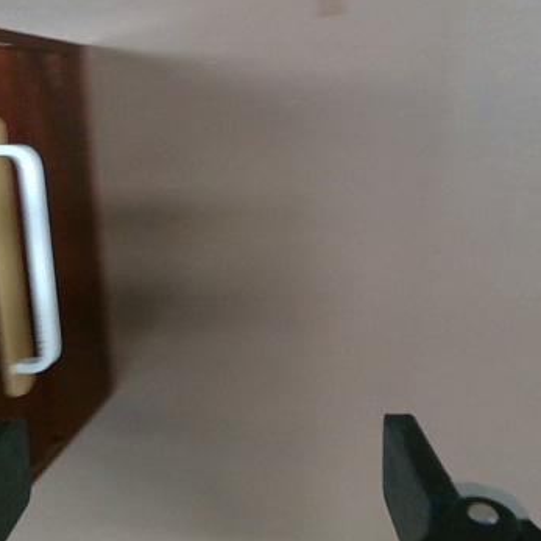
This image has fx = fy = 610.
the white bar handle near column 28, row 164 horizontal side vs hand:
left
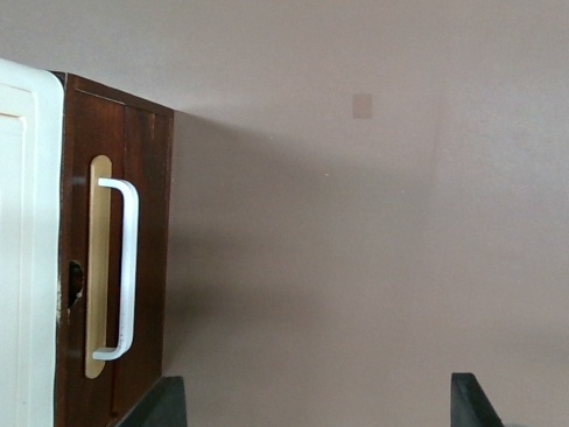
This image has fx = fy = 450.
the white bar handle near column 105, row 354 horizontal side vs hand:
left
